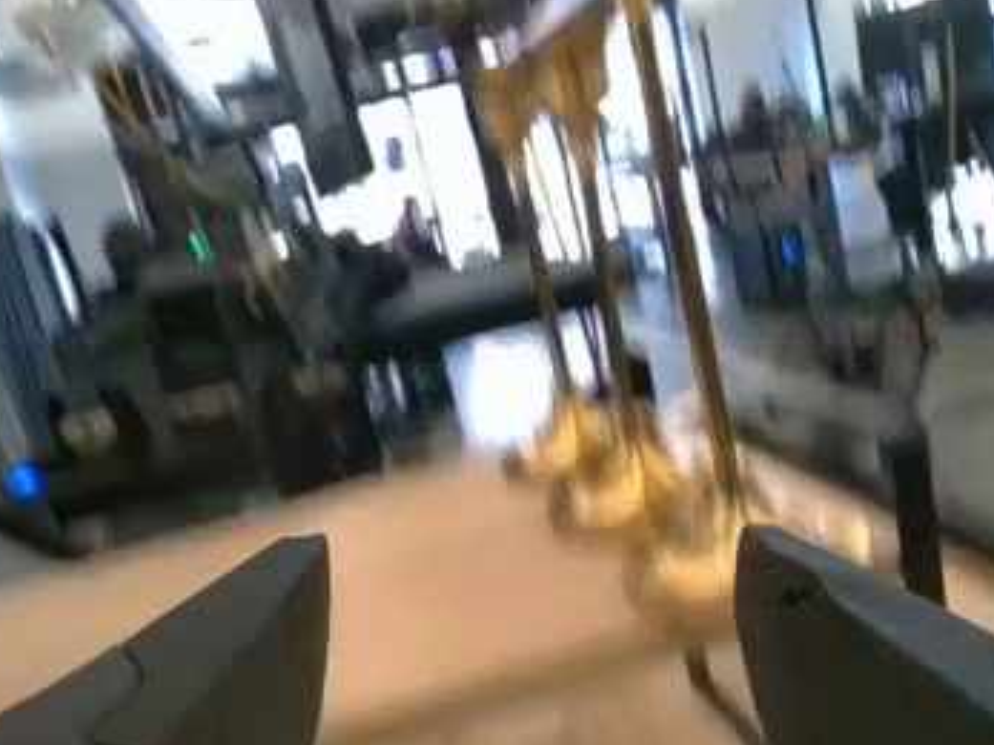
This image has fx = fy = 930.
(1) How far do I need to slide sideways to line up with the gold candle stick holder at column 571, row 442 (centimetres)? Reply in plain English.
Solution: Measured left/right from the fingertips, the gold candle stick holder at column 571, row 442 sits 3.7 centimetres to the right.
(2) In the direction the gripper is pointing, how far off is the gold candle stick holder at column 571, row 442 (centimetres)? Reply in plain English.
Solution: Projected onto the approach axis, the distance from the fingertips to the gold candle stick holder at column 571, row 442 comes to 25.7 centimetres.
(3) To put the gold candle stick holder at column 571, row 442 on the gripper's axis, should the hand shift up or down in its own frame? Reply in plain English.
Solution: In the tool frame, the vertical direction toward the gold candle stick holder at column 571, row 442 is down.
